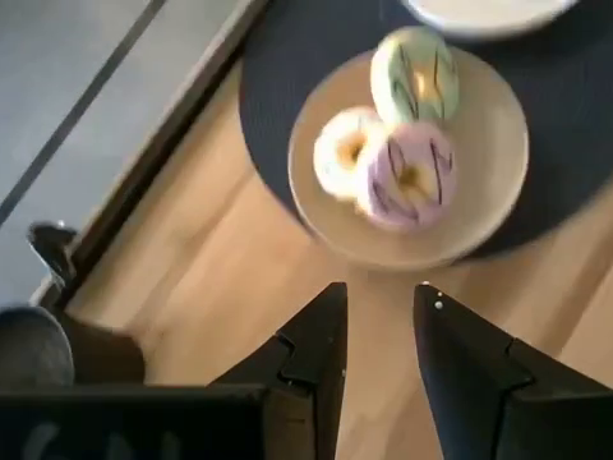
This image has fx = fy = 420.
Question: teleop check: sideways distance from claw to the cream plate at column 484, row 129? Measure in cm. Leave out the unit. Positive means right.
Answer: +10.4

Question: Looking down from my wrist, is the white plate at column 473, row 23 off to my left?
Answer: No

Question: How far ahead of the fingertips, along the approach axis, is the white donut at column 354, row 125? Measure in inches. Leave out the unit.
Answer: 10.6

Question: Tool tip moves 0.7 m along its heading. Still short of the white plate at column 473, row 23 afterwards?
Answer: No

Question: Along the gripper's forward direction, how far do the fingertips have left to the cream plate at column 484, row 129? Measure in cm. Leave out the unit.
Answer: 26.6

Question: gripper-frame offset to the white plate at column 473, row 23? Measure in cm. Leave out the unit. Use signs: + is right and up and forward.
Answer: [+10.3, +10.9, +33.1]

